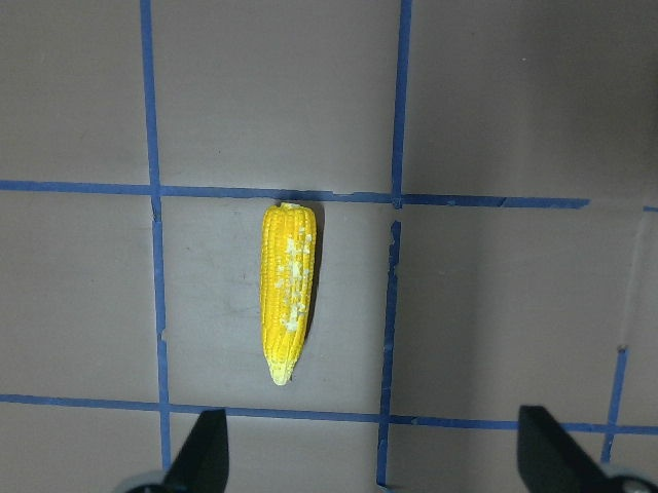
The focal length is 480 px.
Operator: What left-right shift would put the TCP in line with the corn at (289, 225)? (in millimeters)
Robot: Left: 53 mm.
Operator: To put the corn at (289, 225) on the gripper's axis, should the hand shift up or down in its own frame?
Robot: Up.
